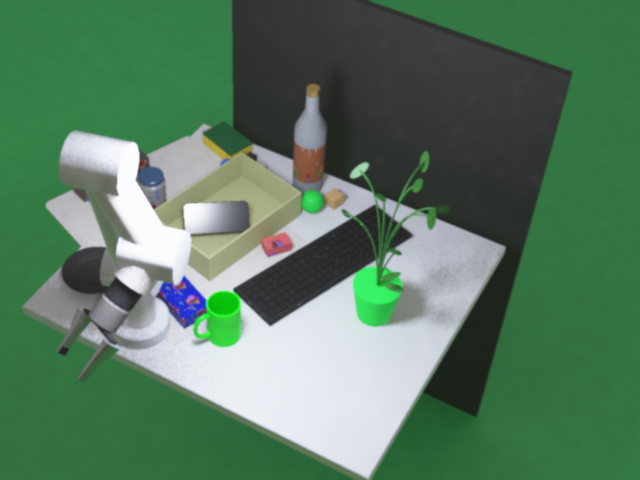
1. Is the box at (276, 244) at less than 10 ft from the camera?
yes
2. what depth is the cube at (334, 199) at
Its depth is about 8.4 ft.
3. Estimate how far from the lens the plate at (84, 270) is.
Looks like 7.9 ft.
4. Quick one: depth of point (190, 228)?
8.1 ft, roughly.
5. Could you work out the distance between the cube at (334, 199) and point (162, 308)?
roughly 1.7 ft
